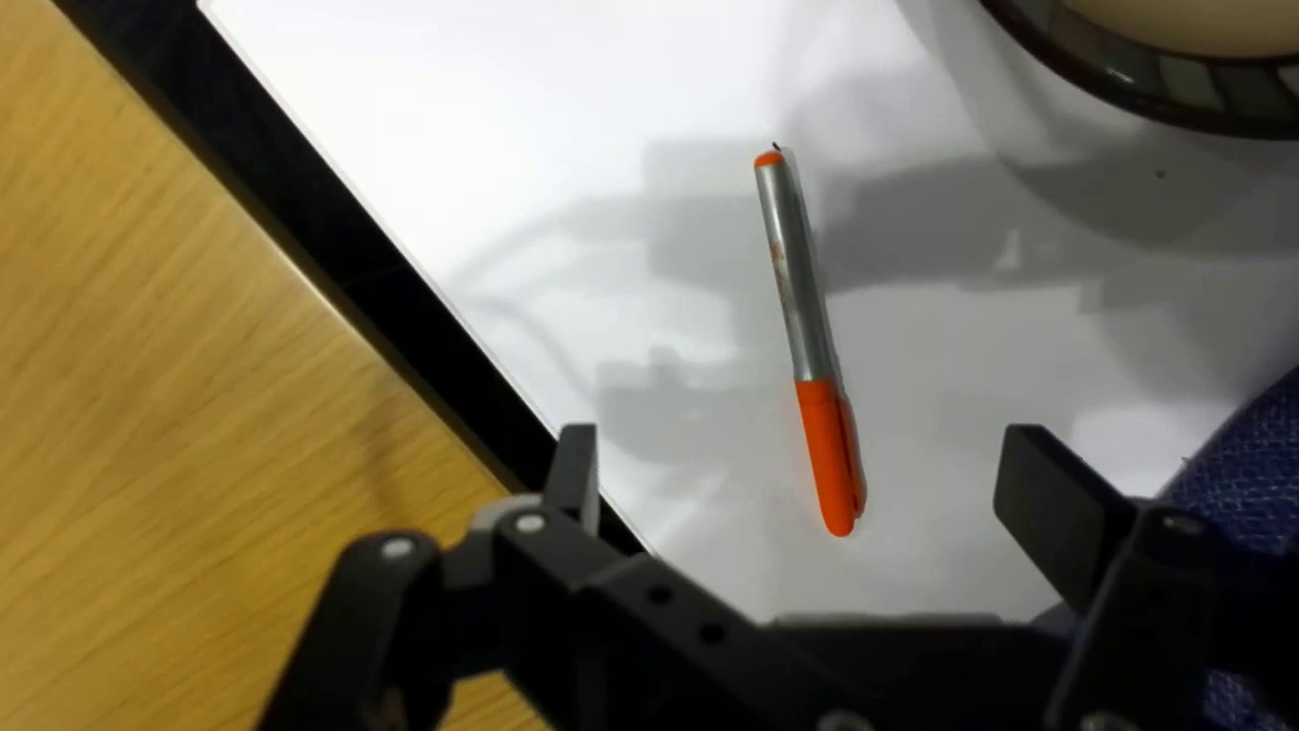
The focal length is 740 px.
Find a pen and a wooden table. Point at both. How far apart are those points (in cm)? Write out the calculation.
Pen: pixel (795, 274), depth ≈ 24.4 cm
Wooden table: pixel (203, 405), depth ≈ 27.5 cm
Offset in the image plane ≈ 21.7 cm
Depth offset = 27.5 − 24.4 = 3.1 cm
Distance = √(offset in the image plane² + depth offset²) = √(21.7² + 3.1²) = 21.9 cm
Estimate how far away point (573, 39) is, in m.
0.228
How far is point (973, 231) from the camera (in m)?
0.238
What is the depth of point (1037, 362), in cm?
25.2
